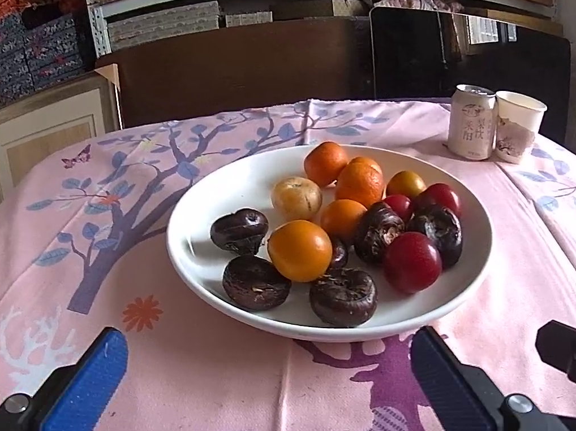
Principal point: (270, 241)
xyz of the paper cup relative to the camera, in mm, axes x right, y down, z forward.
[311, -150, 328]

